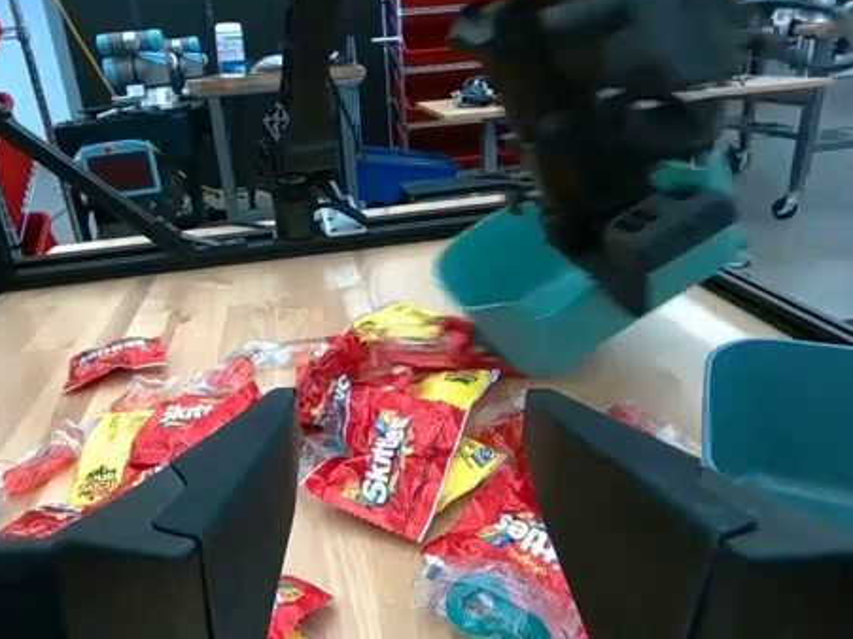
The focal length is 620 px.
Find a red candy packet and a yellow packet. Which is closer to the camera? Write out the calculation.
Red candy packet: at (133, 354), depth ~ 50.9 cm
Yellow packet: at (112, 437), depth ~ 38.8 cm
Depths: 38.8 < 50.9
Closer: yellow packet
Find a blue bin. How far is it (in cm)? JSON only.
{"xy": [831, 418], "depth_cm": 29.4}
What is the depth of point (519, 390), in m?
0.427
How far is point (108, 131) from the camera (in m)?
2.477
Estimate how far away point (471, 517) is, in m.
0.313
